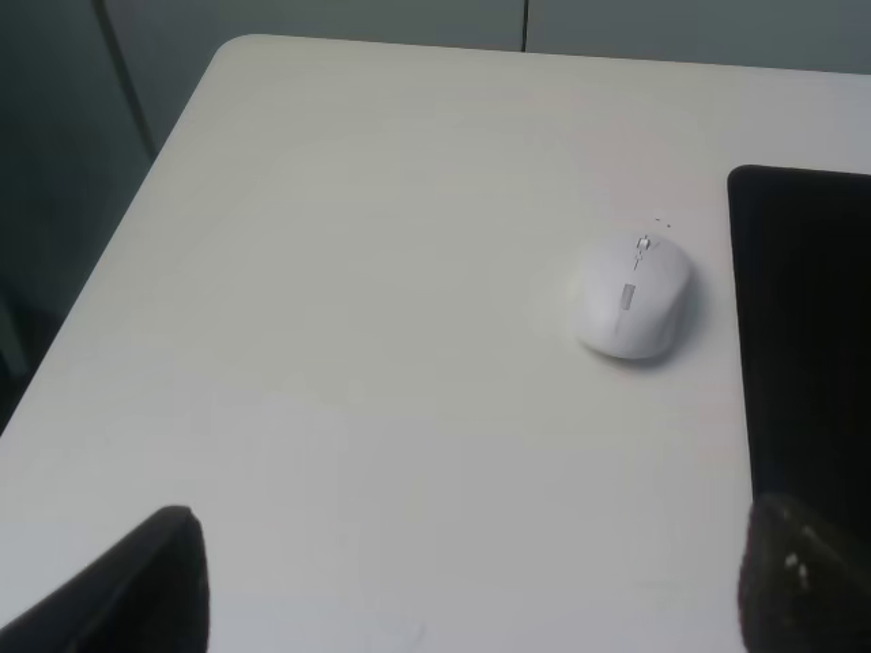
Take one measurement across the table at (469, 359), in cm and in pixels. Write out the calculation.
Actual size: about 38.8 cm
Endpoints: (60, 332), (741, 377)
Size in the image = sqrt((741 - 60)^2 + (377 - 332)^2) = 682 px
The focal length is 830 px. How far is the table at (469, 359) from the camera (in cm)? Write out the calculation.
Depth = focal length * actual size / size in the image = 830 * 38.8 / 682 = 47.2 cm
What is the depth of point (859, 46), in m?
0.687
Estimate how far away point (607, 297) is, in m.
0.470
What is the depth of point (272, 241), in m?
0.531
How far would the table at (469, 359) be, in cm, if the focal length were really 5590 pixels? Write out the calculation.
Depth = focal length * actual size / size in the image = 5590 * 38.8 / 682 = 318.0 cm
